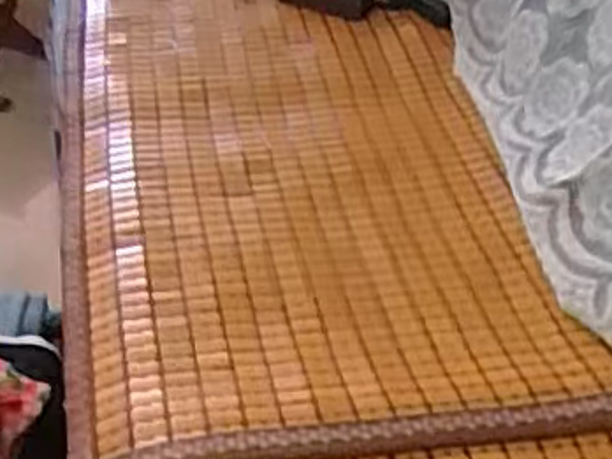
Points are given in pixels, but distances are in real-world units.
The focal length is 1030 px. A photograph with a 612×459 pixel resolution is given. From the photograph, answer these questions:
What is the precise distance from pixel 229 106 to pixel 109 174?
17.2cm

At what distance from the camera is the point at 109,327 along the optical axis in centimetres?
90.8

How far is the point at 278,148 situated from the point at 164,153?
12.4 cm

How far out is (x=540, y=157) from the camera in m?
1.036

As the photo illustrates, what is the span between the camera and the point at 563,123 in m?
1.046

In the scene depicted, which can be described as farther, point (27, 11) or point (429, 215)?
point (27, 11)

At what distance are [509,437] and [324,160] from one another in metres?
0.384

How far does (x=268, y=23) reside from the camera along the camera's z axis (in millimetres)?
1330

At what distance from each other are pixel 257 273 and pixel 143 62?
1.412 ft

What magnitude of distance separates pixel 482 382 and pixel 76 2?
2.656 ft

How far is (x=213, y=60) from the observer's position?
125.5 centimetres

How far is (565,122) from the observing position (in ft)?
3.433

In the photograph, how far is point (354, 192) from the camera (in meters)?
1.052

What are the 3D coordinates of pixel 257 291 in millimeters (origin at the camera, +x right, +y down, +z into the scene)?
(-44, 56, 938)

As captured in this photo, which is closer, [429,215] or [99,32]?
[429,215]

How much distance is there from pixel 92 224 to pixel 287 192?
0.657 ft

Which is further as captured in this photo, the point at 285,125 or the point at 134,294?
the point at 285,125

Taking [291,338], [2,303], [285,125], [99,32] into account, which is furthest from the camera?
[99,32]

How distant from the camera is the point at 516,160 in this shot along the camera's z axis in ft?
3.474

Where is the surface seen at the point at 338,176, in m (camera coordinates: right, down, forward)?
(0.033, -0.055, 1.063)

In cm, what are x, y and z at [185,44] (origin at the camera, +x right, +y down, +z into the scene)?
(-15.2, -23.3, 128.1)

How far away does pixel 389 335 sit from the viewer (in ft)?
2.953

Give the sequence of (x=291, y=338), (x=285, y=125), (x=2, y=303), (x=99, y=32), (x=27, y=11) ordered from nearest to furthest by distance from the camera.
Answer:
(x=291, y=338)
(x=2, y=303)
(x=285, y=125)
(x=99, y=32)
(x=27, y=11)
